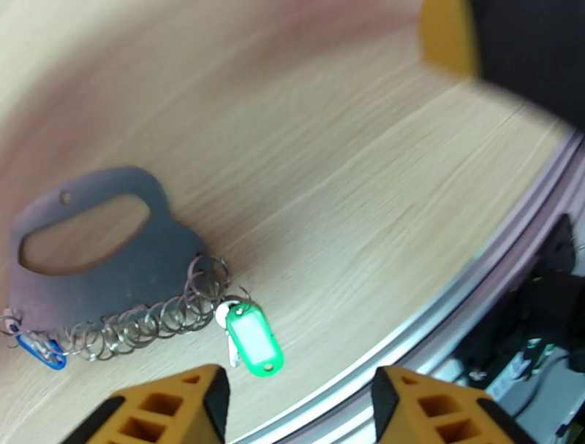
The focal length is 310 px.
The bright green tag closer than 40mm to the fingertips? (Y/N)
N
